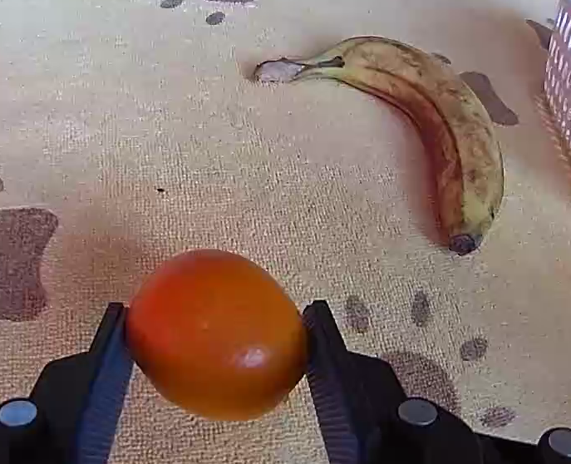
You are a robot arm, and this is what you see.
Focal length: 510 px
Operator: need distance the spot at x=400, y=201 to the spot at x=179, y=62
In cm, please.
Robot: About 11.8 cm
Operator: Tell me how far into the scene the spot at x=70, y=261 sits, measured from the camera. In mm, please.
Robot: About 159 mm
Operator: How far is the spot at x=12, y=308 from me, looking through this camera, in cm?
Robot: About 14.4 cm
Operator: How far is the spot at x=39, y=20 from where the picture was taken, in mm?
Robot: About 220 mm
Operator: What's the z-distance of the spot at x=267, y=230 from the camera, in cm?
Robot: About 18.5 cm
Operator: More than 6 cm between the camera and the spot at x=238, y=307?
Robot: Yep
